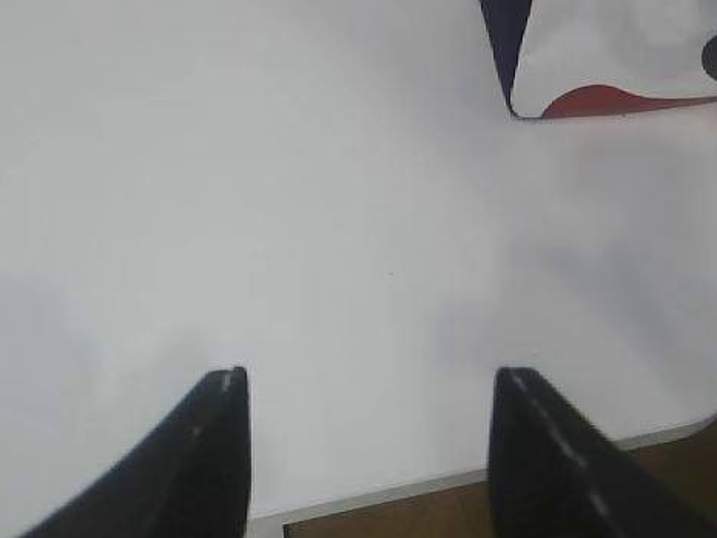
Question: Am I right that the point at (256, 341) is closer to the camera than the point at (253, 174), or not?
1) Yes 2) No
Answer: 1

Question: i need the depth for the point at (654, 170)
1) 16 inches 2) 31 inches
Answer: 1

Question: What depth would a depth sensor at the camera report for the point at (543, 474)?
1) 6 inches 2) 18 inches 3) 4 inches 4) 11 inches
Answer: 3

